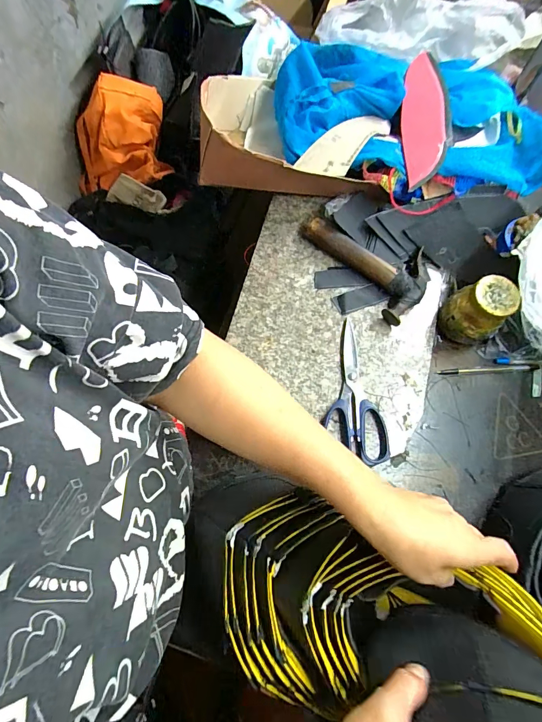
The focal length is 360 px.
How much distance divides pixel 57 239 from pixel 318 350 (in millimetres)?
346

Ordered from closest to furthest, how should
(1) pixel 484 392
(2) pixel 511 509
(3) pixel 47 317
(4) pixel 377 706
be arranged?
(3) pixel 47 317, (4) pixel 377 706, (2) pixel 511 509, (1) pixel 484 392

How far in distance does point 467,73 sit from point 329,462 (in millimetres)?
590

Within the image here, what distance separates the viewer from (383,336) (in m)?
0.49

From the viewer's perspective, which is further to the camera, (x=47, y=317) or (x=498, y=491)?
(x=498, y=491)

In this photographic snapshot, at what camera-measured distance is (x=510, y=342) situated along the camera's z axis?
0.50 metres

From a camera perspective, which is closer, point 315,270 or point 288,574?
point 288,574

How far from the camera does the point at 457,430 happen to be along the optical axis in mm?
485

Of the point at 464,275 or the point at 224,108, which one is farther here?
the point at 224,108

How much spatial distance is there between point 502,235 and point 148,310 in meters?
0.47

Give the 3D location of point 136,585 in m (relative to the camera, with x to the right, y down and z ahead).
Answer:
(-0.105, 0.176, 0.285)

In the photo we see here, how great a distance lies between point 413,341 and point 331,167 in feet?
0.85

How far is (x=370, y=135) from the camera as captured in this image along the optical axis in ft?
1.65

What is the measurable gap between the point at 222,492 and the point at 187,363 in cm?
22.4

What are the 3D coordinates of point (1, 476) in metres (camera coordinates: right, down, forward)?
(-0.126, 0.054, 0.171)

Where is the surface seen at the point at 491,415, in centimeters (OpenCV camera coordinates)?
(29.7, 7.3, 49.3)

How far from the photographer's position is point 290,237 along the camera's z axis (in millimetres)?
537

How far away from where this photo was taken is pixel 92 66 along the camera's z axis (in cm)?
70.3

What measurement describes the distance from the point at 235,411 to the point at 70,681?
197mm

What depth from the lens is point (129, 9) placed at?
0.69m

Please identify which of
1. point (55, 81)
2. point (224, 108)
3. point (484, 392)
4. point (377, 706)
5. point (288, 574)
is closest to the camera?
point (377, 706)

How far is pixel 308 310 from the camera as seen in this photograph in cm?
50.3

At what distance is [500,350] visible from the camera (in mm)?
505
